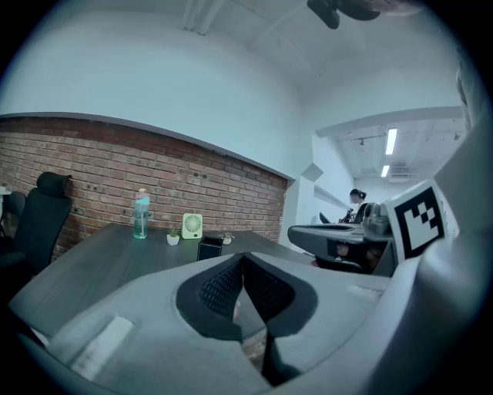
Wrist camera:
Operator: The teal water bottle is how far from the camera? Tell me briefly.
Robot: The teal water bottle sits about 50.8 centimetres away.
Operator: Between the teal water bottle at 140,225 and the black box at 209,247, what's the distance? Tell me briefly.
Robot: Straight line: 46.0 centimetres.
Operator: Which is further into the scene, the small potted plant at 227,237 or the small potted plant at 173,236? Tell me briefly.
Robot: The small potted plant at 227,237 sits farther back.
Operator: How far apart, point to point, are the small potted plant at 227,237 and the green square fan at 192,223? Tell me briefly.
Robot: It comes to 25.7 centimetres.
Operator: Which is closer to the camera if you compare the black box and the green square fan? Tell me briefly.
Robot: It's the black box.
